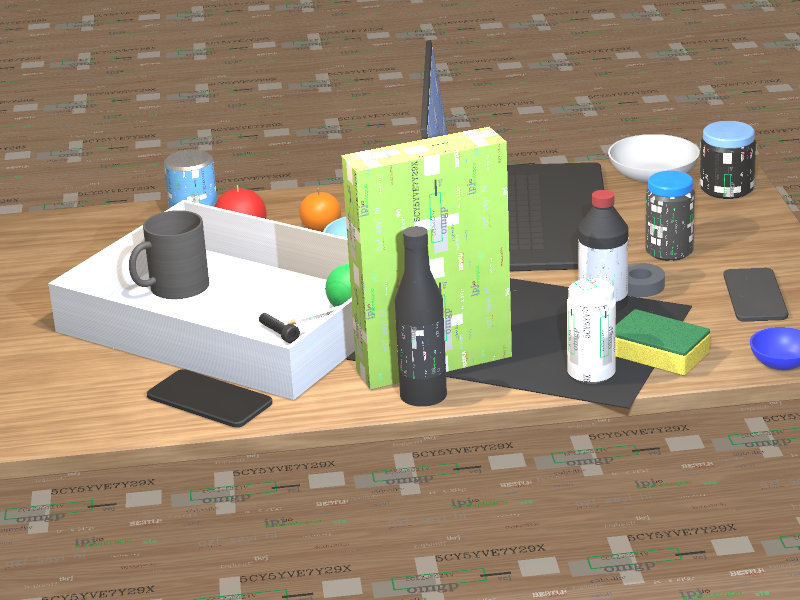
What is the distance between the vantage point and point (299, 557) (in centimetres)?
373.4

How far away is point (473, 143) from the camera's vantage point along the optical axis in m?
2.37

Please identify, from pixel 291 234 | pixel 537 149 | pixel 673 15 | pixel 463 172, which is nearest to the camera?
pixel 463 172

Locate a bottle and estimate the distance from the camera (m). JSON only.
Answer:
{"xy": [420, 326], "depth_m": 2.364}

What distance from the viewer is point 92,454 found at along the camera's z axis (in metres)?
2.36

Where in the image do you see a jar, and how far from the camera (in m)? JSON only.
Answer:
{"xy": [670, 215], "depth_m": 2.702}

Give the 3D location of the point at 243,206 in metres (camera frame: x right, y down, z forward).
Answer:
(-0.231, -0.138, 2.831)

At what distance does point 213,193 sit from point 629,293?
66.3 centimetres

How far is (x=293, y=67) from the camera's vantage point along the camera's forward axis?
6.12 meters

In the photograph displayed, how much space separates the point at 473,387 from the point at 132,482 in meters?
1.70

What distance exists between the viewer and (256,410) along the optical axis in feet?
7.92

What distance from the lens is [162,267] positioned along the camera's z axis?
2.68m

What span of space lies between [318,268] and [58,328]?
37.6 centimetres

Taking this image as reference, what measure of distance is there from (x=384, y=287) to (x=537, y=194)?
0.60 m

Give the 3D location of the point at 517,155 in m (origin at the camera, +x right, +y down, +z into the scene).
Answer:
(0.332, -0.408, 5.409)

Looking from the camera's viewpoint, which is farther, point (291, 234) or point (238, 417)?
point (291, 234)

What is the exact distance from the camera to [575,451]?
402.4 cm

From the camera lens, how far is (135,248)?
266.2 centimetres

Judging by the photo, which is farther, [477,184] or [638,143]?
[638,143]
